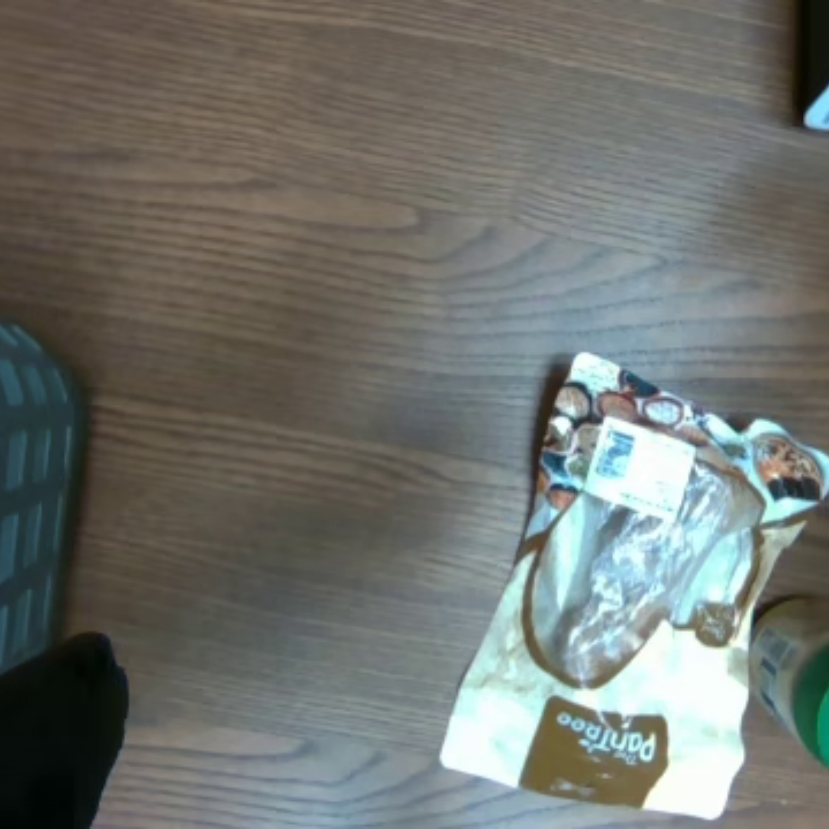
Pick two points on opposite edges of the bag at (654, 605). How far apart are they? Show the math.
Real size ≈ 12.9 cm
Edge pixels: (519, 561), (746, 636)
Size in the image = √((746 - 519)² + (636 - 561)²) = 239 px
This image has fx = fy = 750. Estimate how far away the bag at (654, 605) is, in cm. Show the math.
Depth = focal length · real size / size in the image = 750 · 12.9 / 239 = 40.5 cm
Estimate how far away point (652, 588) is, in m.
0.383
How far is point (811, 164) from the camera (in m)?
0.402
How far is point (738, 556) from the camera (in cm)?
39.2
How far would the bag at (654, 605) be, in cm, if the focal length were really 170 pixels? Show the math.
Depth = focal length · real size / size in the image = 170 · 12.9 / 239 = 9.2 cm
